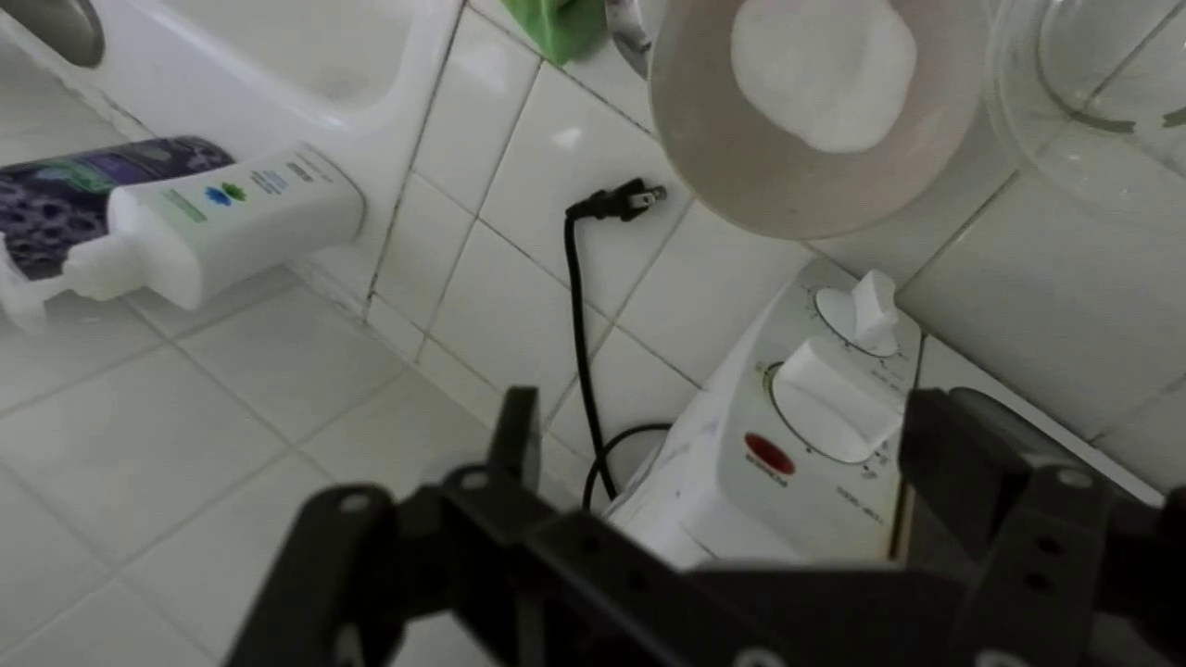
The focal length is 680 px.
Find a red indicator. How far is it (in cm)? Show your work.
Position in the image: (769, 455)
Edges: (746, 435), (793, 472)
Apparent size = √((793 - 746)² + (472 - 435)²) = 60 px
Physical size ≈ 1.7 cm
Distance from the camera = focal length × physical size / apparent size = 680 × 1.7 / 60 = 19.3 cm
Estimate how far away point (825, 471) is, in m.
0.205
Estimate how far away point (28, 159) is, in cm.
50.0
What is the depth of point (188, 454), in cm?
39.6
